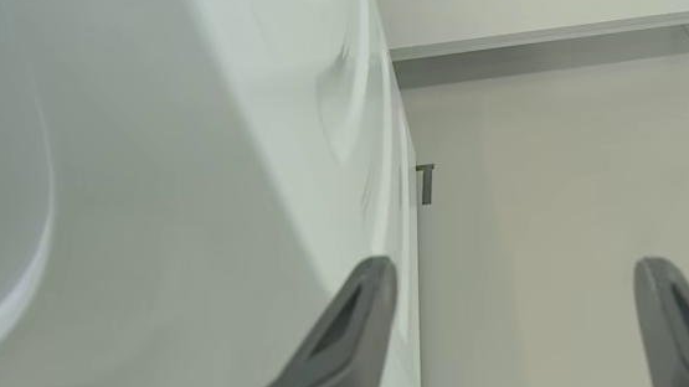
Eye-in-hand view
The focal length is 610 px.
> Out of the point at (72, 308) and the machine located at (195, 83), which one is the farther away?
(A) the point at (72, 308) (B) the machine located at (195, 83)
A
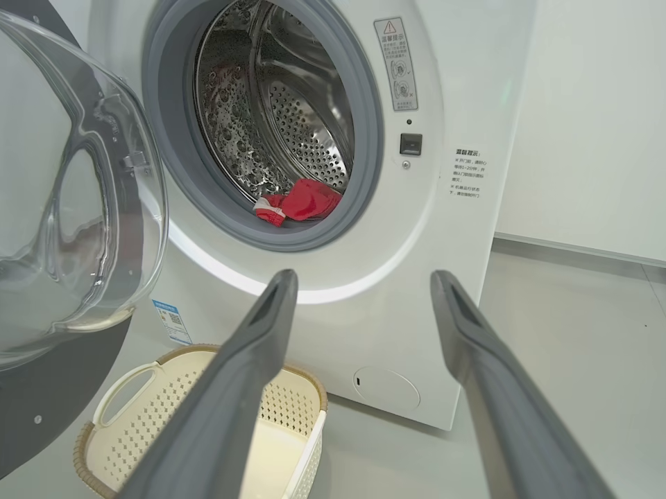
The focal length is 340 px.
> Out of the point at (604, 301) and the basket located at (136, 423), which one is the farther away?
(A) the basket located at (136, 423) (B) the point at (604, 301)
B
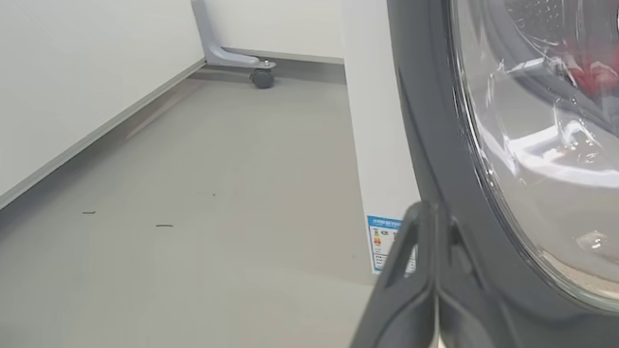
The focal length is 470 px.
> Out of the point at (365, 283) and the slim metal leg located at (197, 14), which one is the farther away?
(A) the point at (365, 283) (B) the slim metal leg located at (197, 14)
B
